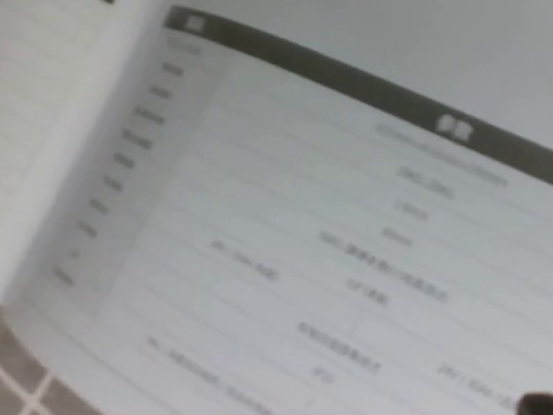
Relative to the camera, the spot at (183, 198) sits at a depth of 10.3 inches.
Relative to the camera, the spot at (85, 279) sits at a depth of 10.8 inches.
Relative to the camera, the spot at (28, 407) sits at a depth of 11.3 inches.
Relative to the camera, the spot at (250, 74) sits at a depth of 10.3 inches.
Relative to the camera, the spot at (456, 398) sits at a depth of 8.5 inches.
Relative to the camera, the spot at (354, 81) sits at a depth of 9.6 inches.
